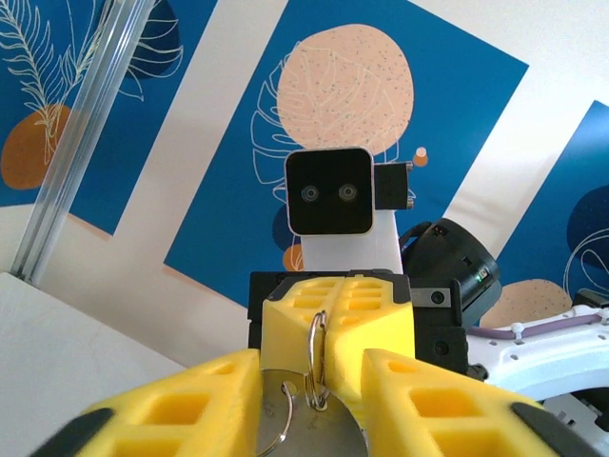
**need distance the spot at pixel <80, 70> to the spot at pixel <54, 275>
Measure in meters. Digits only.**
0.392

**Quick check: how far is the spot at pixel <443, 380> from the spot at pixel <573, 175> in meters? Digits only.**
0.729

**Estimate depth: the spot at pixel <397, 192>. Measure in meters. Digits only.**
0.178

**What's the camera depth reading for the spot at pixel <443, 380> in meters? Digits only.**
0.073

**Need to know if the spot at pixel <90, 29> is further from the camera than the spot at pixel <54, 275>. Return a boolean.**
False

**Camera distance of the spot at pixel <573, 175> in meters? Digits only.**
0.643

